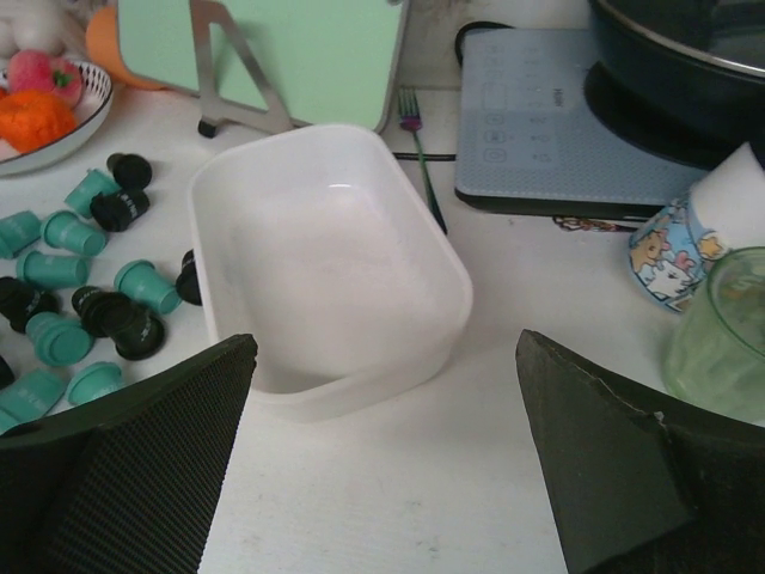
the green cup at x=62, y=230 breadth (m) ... 0.029
